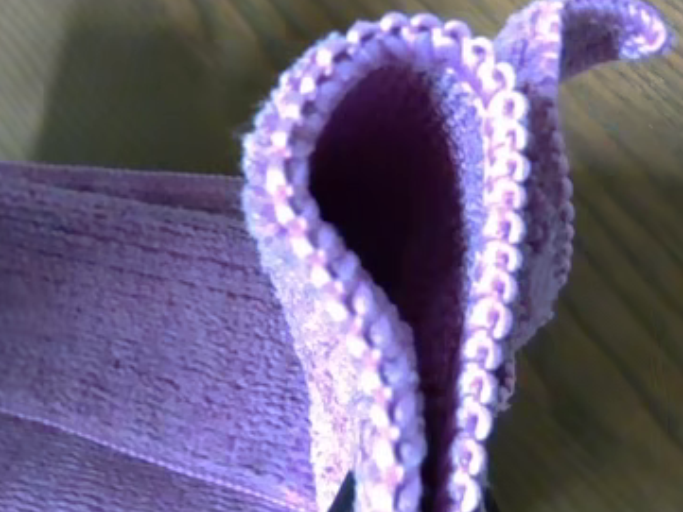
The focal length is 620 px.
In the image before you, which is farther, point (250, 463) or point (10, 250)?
point (10, 250)

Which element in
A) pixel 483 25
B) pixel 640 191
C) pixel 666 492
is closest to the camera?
pixel 666 492

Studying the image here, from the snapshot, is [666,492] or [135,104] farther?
[135,104]

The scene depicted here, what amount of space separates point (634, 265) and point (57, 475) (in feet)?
0.579

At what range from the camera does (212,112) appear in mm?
221

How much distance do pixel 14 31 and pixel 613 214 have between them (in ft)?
0.763

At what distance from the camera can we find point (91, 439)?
180 millimetres

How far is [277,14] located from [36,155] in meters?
0.100

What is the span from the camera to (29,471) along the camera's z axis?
179mm

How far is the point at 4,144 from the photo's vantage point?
23.5 centimetres

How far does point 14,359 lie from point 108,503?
0.169 ft

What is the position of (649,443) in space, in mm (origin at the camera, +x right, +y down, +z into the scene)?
(86, 52, 163)

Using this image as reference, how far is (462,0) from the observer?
0.700ft

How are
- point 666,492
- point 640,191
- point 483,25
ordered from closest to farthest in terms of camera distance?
point 666,492 < point 640,191 < point 483,25

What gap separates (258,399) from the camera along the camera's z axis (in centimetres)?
17.5

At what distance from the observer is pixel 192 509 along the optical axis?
171 mm

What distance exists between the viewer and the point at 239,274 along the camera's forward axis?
0.183 m

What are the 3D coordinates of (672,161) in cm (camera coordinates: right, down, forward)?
(10.4, -3.0, 18.3)

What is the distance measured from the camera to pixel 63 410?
0.183 metres

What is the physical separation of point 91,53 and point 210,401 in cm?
14.4

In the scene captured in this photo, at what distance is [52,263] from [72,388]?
1.49 inches

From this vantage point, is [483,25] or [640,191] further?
[483,25]

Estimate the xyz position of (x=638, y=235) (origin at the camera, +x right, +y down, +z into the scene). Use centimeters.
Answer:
(9.1, -0.6, 17.9)
